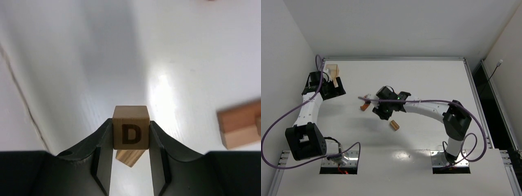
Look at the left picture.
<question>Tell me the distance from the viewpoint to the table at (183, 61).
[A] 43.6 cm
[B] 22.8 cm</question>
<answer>B</answer>
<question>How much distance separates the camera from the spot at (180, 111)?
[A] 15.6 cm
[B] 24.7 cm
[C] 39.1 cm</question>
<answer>B</answer>
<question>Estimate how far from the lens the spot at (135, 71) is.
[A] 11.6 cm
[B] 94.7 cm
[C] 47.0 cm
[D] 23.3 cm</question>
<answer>D</answer>
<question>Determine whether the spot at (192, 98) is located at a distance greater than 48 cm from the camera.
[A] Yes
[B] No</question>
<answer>B</answer>
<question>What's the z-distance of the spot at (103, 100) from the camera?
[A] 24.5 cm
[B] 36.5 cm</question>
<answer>A</answer>
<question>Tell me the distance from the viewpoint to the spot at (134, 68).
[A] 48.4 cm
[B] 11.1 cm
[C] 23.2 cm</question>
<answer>C</answer>
